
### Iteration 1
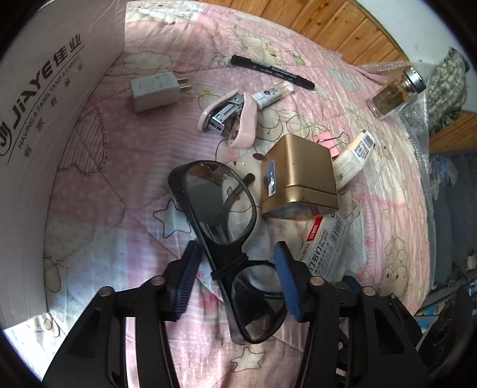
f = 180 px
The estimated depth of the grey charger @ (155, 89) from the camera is 5.0 inches.
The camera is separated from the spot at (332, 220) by 5.9 inches.

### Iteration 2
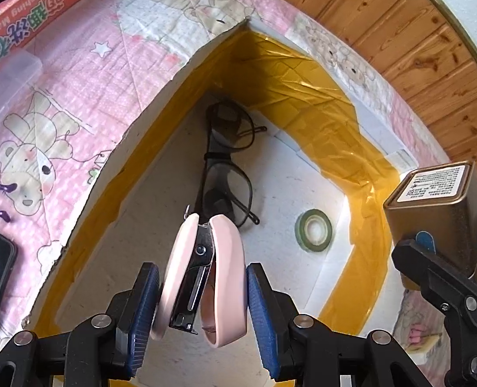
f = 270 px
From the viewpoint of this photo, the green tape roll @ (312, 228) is 11.5 inches away.
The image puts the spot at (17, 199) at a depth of 7.3 inches.
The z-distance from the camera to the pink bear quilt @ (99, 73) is 9.8 inches.

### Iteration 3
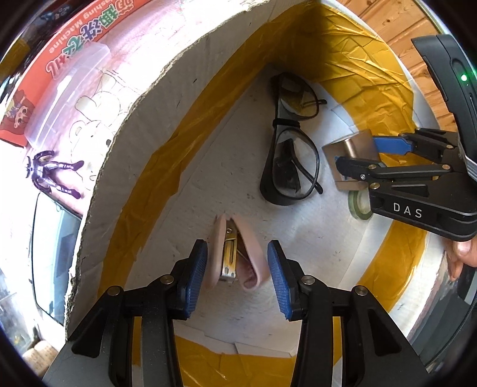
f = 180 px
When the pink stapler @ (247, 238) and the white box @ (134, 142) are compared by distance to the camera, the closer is the white box.
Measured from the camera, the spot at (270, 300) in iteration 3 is 6.6 inches away.
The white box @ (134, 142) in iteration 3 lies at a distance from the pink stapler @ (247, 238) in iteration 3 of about 3.9 inches.
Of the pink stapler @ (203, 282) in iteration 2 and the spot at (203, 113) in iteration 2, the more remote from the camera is the spot at (203, 113) in iteration 2.
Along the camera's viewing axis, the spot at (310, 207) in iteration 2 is 12.0 inches out.
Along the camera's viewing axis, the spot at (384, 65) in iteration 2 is 18.3 inches out.
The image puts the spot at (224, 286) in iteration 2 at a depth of 4.1 inches.
